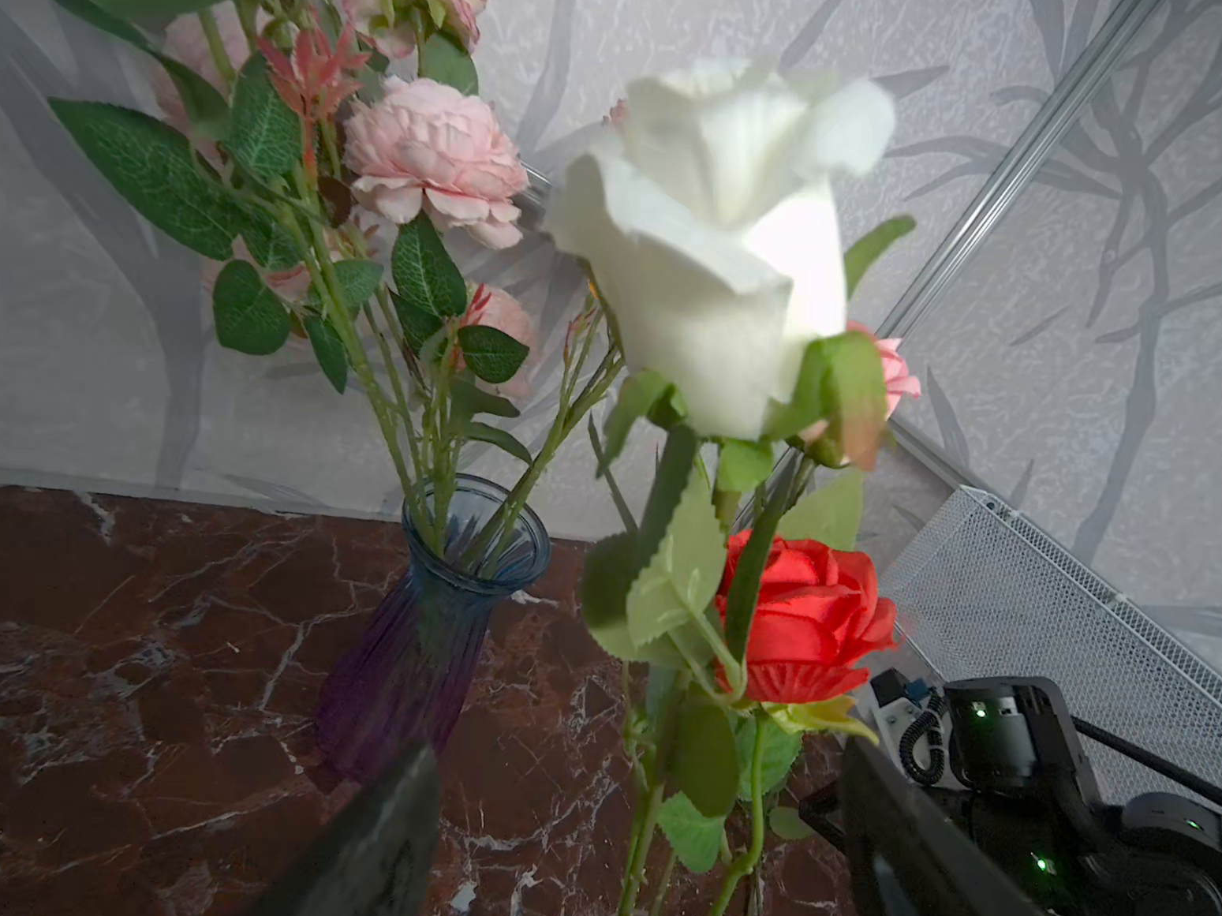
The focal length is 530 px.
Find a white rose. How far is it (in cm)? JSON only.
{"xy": [696, 203], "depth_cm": 6.8}
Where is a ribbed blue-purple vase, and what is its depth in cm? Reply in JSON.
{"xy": [396, 687], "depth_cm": 36.6}
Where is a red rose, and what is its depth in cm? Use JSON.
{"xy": [822, 621], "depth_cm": 17.6}
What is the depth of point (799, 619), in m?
0.17
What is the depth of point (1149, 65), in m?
0.66
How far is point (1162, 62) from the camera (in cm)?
64.7
